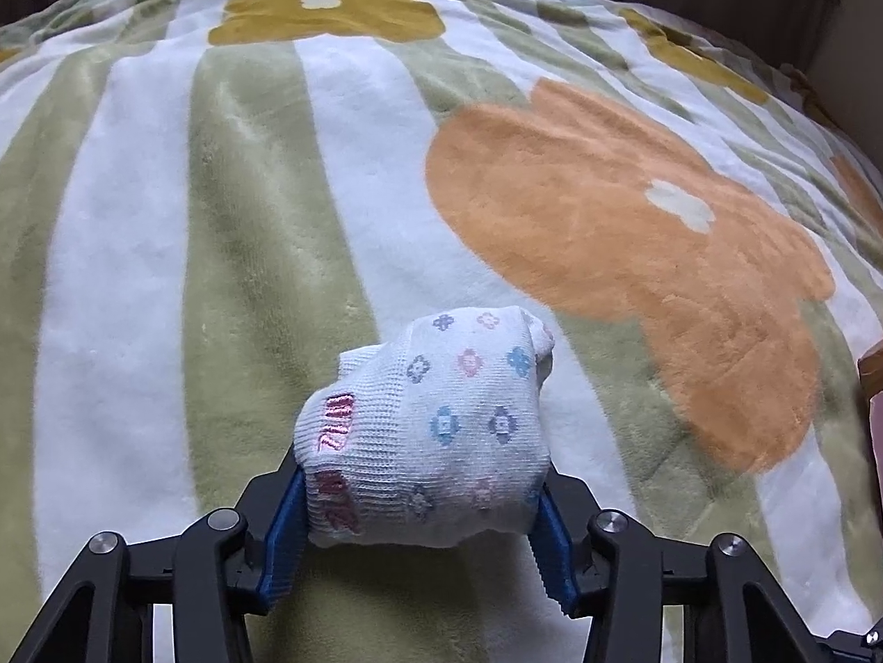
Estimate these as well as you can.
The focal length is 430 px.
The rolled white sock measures 58 mm across.
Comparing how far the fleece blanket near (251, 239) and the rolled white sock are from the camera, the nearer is the rolled white sock.
